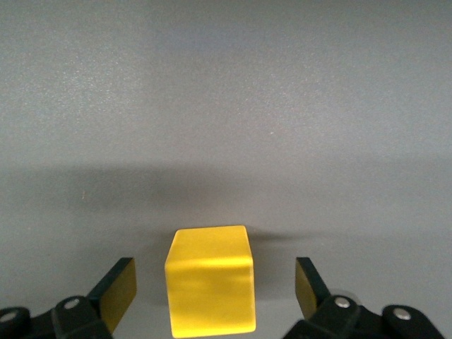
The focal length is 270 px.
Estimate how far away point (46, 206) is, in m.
0.191
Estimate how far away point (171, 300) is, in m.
0.148
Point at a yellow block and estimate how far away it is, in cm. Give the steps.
Position in the image: (209, 273)
Opposite edges: (167, 284), (253, 278)
Size in the image = sqrt((253 - 167)^2 + (284 - 278)^2) = 86 px
Physical size: about 4.7 cm
Depth = focal length * physical size / size in the image = 270 * 4.7 / 86 = 14.8 cm
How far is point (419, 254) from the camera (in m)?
0.211
